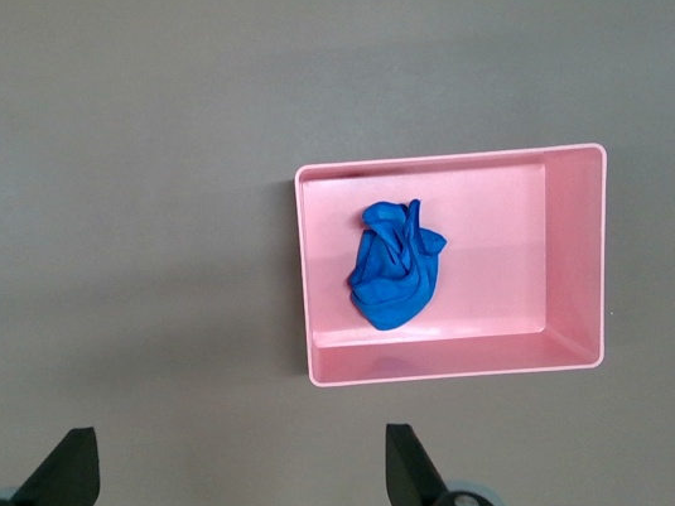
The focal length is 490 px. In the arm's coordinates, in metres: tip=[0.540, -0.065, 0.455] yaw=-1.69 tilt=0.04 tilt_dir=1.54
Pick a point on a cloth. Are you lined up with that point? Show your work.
Cloth: at (393, 279)
Spot straight below the gripper: (276, 260)
Offset right in the picture ≈ 0.139 m
Offset up in the picture ≈ -0.020 m
Picture right, in the arm's axes = (cos(yaw), sin(yaw)) = (cos(-1.69), sin(-1.69)) = (-0.119, -0.993)
Picture up, in the arm's axes = (-sin(yaw), cos(yaw)) = (0.993, -0.119)
Move = offset right · picture right + offset up · picture up = 0.139 · (-0.119, -0.993) + (-0.020) · (0.993, -0.119) = (-0.036, -0.136) m
New position = tip + move = (0.540, -0.065) + (-0.036, -0.136) = (0.504, -0.201) m
Length of the move = √((-0.036)² + (-0.136)²) = 0.141 m
Lined up (within 0.02 m)? 0.141 ≥ 0.02, so no
